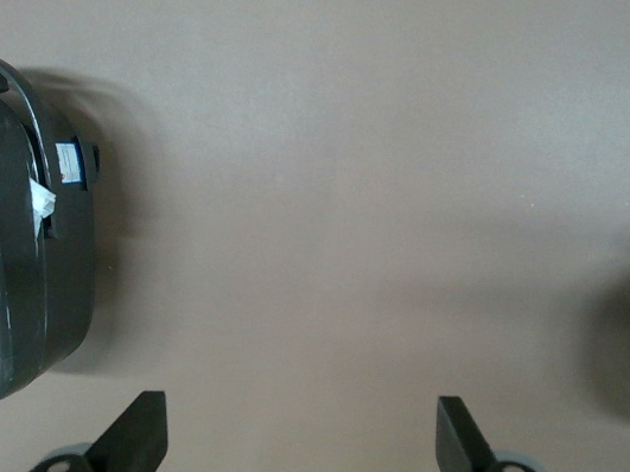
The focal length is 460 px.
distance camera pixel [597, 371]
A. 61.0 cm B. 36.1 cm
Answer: A.
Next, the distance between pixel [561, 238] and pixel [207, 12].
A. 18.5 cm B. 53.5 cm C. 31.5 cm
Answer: B.
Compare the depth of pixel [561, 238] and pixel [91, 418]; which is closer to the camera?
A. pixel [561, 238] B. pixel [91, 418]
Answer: A.
